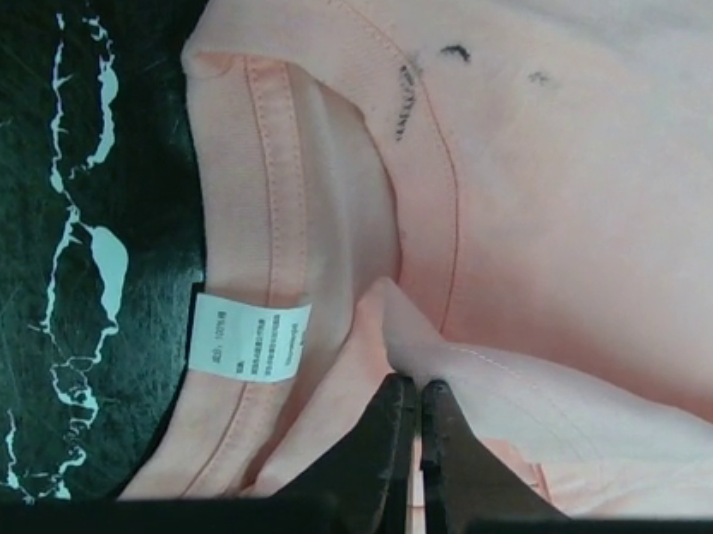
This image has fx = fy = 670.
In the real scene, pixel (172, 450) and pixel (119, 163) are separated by 9 cm, point to point.
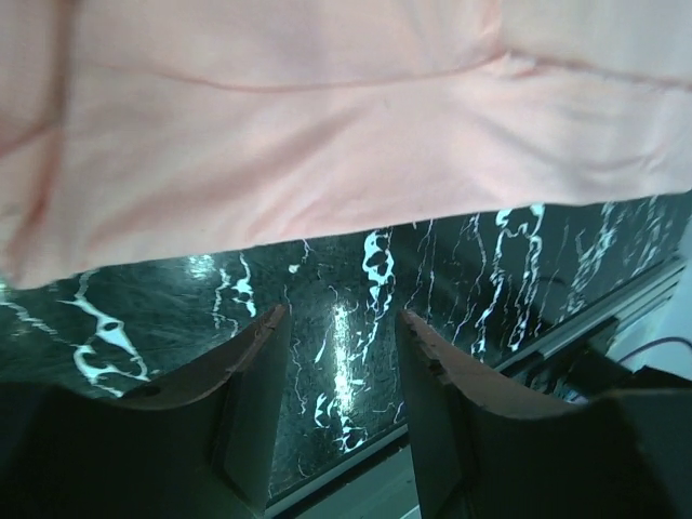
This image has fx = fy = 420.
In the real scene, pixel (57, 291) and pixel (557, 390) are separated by 58 cm, point to point.
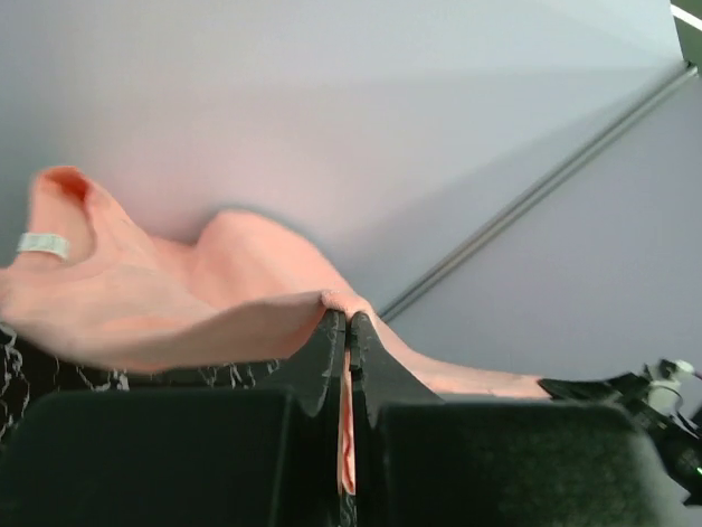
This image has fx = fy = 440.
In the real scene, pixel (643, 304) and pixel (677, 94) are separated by 42 cm, point to point.
